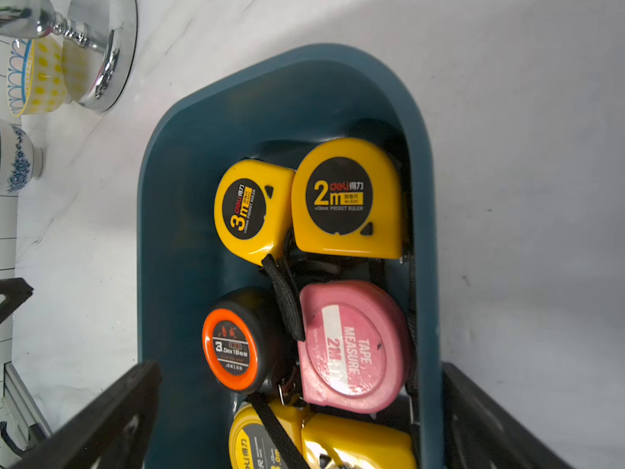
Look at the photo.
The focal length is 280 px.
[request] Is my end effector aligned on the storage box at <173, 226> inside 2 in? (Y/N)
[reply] N.
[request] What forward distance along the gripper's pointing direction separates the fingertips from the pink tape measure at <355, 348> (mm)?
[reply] Still 28 mm.
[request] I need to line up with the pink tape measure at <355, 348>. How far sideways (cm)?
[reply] About 2.7 cm to the right, I think.
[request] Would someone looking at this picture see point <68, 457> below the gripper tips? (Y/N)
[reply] Y.
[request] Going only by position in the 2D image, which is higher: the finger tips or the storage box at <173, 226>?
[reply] In the 2D image, the storage box at <173, 226> appears higher than the finger tips.
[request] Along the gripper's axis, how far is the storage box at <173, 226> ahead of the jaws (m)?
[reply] About 0.097 m, forward only.
